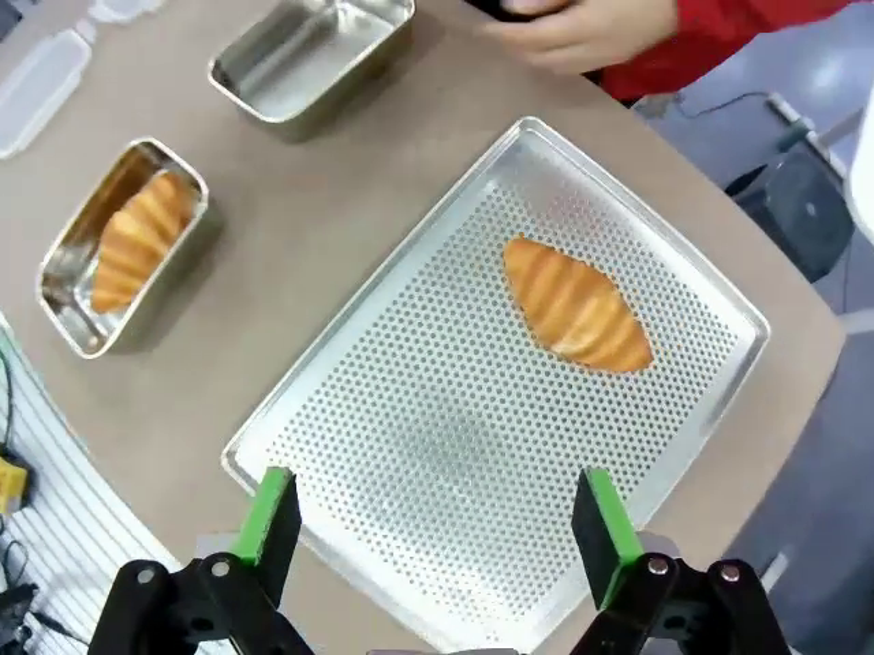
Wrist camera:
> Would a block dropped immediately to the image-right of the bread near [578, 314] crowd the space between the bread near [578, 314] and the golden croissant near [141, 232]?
no
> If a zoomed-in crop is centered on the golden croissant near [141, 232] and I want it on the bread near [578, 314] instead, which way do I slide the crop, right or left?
right
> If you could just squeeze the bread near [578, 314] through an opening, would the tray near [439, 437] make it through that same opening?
no
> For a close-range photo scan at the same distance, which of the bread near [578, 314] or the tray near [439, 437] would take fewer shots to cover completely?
the bread
